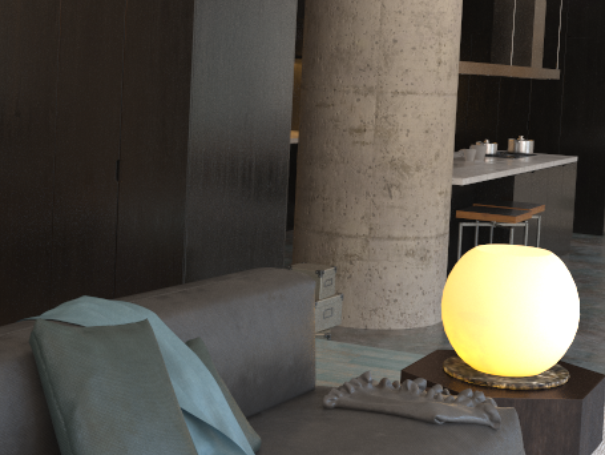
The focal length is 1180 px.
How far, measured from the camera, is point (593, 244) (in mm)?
12258

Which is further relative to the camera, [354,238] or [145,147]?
[354,238]

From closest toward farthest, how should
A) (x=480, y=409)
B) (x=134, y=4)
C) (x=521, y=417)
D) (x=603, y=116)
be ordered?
(x=480, y=409), (x=521, y=417), (x=134, y=4), (x=603, y=116)

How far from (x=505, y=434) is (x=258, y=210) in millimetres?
3068

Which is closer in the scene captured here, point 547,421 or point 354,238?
point 547,421

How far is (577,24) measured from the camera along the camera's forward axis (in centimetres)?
1280

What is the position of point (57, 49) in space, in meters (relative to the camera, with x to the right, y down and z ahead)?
(-1.15, -0.84, 5.55)

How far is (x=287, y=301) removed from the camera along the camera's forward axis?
3037 millimetres

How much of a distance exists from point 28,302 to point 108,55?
4.17 feet

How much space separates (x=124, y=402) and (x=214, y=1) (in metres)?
3.44

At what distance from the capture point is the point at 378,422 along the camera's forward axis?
9.36 feet

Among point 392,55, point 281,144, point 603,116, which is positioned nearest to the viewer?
point 281,144

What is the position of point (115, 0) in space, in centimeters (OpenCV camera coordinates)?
(-86, -104, 539)

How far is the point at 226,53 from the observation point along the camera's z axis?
549cm

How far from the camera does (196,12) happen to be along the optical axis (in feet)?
17.1

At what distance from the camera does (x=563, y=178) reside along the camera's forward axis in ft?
36.2

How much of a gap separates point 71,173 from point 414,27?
285 centimetres

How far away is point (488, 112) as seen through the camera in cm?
1336

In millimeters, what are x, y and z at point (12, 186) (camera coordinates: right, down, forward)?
(-1393, -199, 5748)

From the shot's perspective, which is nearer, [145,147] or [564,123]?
[145,147]

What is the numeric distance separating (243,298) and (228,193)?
9.13 feet

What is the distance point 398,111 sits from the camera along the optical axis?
7585 millimetres

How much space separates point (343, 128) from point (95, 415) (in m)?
5.63
